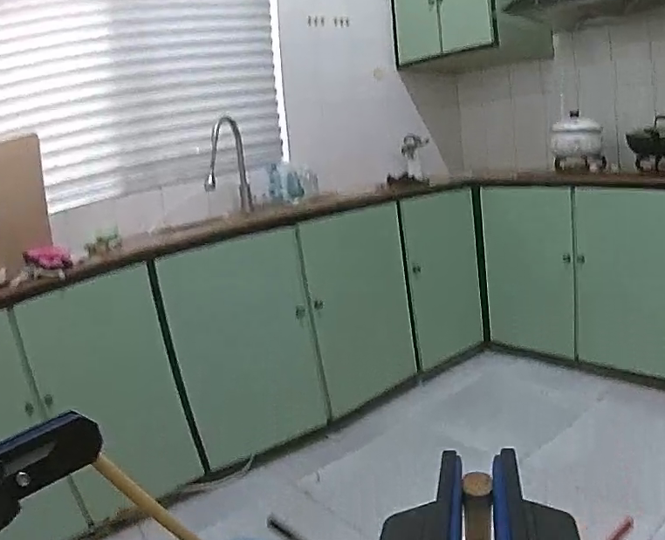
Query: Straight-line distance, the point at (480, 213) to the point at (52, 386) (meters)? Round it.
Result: 1.8
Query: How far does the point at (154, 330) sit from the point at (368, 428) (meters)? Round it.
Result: 0.8
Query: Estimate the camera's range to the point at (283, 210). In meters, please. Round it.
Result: 1.8
